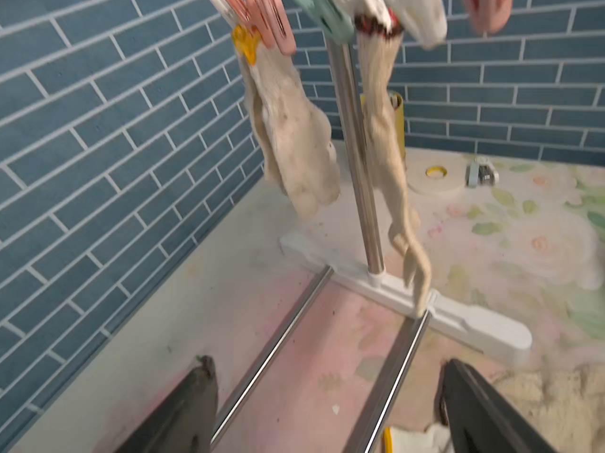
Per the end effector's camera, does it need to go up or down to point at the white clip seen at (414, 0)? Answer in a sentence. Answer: Shift up, then it points at the white clip seen at (414, 0).
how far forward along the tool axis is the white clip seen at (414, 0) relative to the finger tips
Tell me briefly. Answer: Estimated 14.2 cm.
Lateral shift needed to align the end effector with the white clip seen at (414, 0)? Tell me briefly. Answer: 4.7 cm right, roughly.
